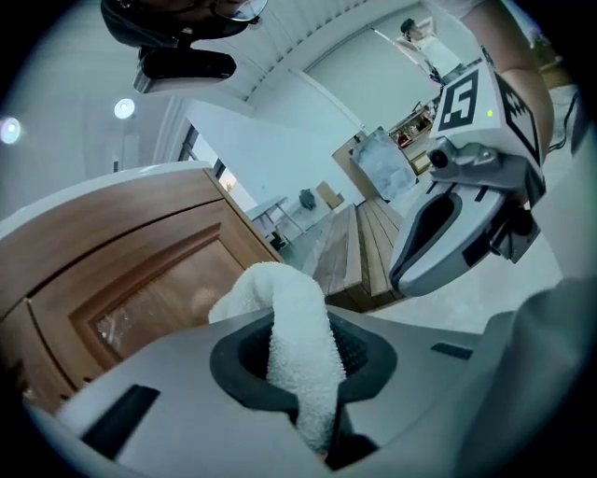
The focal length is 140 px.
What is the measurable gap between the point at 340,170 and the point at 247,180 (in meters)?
1.979

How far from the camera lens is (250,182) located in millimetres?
2933

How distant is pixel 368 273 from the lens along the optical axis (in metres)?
0.727

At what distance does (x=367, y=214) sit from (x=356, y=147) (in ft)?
2.838

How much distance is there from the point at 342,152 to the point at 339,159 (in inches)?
4.95

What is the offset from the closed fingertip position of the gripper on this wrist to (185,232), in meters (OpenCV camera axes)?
(-0.146, -0.059, 0.036)

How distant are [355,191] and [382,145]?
952mm

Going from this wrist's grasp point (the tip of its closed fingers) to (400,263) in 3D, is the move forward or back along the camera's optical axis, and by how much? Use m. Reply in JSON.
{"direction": "back", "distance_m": 0.019}

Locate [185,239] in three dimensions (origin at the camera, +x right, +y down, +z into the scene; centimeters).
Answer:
(-13.6, 0.3, 14.4)

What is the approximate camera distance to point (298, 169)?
248.0 cm

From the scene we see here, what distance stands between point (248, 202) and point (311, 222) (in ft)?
6.290

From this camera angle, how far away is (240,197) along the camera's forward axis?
142.27 inches

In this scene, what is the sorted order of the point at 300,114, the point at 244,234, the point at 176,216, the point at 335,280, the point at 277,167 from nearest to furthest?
the point at 176,216, the point at 244,234, the point at 335,280, the point at 300,114, the point at 277,167

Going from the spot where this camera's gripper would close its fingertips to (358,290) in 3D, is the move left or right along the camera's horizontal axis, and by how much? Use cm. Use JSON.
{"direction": "right", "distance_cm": 27.0}

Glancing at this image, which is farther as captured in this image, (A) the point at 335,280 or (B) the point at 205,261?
(A) the point at 335,280

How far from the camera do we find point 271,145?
7.995 ft

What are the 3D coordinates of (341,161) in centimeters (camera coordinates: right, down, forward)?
(73.6, -128.8, 216.4)

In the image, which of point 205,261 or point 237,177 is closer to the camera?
point 205,261

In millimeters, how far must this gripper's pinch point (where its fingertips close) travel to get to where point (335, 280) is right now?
665

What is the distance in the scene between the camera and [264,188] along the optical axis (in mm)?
2870

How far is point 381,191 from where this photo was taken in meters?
1.633

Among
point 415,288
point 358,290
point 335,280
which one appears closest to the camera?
point 415,288

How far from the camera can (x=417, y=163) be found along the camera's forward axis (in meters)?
1.524

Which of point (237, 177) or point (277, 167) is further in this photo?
point (237, 177)

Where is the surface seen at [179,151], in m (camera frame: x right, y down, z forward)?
(-4.158, -3.003, 3.623)

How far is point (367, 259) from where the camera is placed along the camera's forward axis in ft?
2.801

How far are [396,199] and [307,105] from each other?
2133mm
